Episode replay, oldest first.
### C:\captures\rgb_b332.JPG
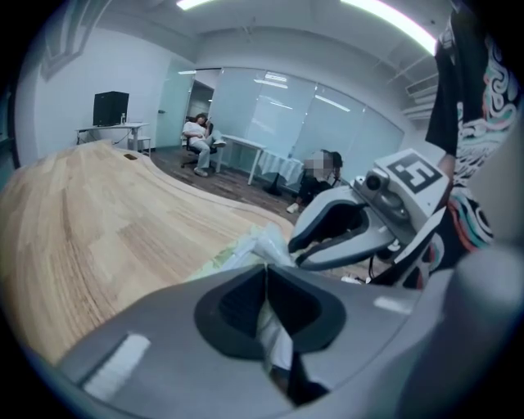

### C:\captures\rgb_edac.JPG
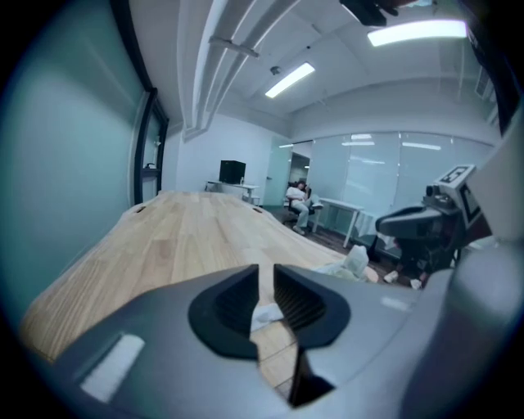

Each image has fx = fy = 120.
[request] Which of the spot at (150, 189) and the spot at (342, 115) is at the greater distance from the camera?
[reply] The spot at (342, 115)
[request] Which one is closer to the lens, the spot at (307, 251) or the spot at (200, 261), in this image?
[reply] The spot at (200, 261)
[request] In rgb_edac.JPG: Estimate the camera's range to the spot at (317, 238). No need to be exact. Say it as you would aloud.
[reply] Two hundred thirty-three centimetres
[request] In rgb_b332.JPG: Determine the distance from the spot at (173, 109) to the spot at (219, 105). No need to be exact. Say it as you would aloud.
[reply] One hundred twenty-nine centimetres
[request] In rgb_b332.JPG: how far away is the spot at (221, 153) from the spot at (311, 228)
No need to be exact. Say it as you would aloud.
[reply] Two hundred fifty-nine centimetres
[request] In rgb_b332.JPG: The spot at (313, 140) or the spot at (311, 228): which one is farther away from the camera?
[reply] The spot at (313, 140)
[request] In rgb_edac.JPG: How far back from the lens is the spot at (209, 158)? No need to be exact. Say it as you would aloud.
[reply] Two hundred ninety-six centimetres
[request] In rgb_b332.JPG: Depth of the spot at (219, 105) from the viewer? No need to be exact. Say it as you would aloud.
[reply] Two hundred forty-eight centimetres
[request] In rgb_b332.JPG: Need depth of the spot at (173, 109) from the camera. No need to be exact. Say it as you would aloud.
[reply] Two hundred twenty-nine centimetres
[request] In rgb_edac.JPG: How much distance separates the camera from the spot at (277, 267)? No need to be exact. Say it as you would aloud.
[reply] Ten centimetres
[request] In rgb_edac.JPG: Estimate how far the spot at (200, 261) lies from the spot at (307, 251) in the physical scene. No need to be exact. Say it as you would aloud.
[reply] Thirty-two centimetres
